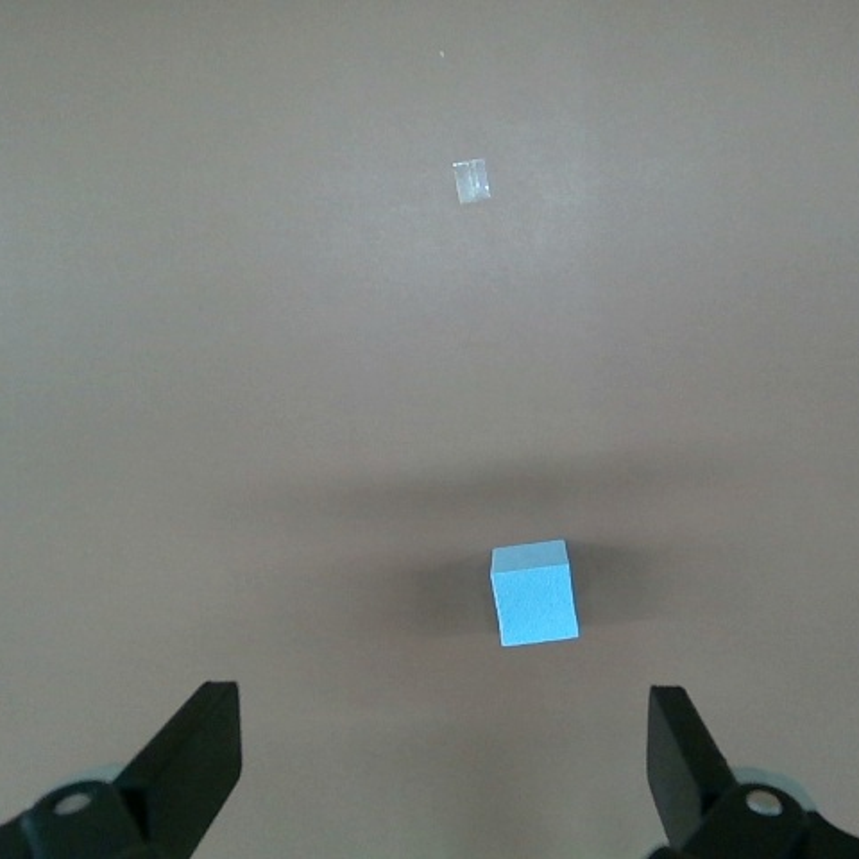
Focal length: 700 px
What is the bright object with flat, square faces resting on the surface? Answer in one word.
Cube
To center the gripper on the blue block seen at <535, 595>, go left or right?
right
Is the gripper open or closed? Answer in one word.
Open
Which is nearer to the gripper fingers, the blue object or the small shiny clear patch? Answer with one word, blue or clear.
Blue
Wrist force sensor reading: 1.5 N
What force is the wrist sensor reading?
The wrist force sensor reads 1.5 N.
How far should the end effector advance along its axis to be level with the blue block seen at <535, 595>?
approximately 34.9 centimeters
